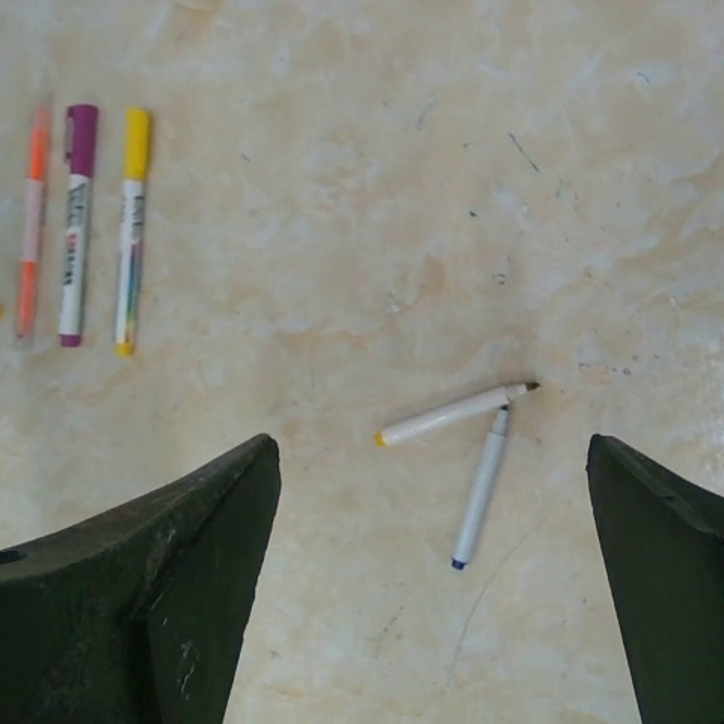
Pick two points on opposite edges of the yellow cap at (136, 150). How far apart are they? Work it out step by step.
Actual span ≈ 3.8 cm
Edges: (136, 178), (138, 109)
Apparent span = √((138 - 136)² + (178 - 109)²) = 69 px
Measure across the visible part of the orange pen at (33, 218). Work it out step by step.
Actual span ≈ 14.2 cm
Edges: (24, 340), (42, 104)
Apparent span = √((42 - 24)² + (340 - 104)²) = 237 px
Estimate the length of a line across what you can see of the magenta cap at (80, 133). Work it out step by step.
Actual span ≈ 3.9 cm
Edges: (79, 174), (82, 104)
Apparent span = √((82 - 79)² + (174 - 104)²) = 70 px
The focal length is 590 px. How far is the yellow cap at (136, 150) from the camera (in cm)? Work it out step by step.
Depth = focal length × actual span / apparent span = 590 × 3.8 / 69 = 32.5 cm
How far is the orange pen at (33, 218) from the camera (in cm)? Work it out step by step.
Depth = focal length × actual span / apparent span = 590 × 14.2 / 237 = 35.4 cm
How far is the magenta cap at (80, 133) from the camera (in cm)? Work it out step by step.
Depth = focal length × actual span / apparent span = 590 × 3.9 / 70 = 32.9 cm
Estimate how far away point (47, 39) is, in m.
0.35
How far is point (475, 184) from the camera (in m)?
0.30
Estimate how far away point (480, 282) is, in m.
0.30
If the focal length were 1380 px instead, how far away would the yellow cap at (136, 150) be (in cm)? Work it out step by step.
Depth = focal length × actual span / apparent span = 1380 × 3.8 / 69 = 76.0 cm
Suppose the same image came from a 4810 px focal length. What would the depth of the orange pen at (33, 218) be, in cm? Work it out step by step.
Depth = focal length × actual span / apparent span = 4810 × 14.2 / 237 = 288.2 cm
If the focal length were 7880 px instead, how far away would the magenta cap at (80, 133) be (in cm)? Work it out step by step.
Depth = focal length × actual span / apparent span = 7880 × 3.9 / 70 = 439.0 cm
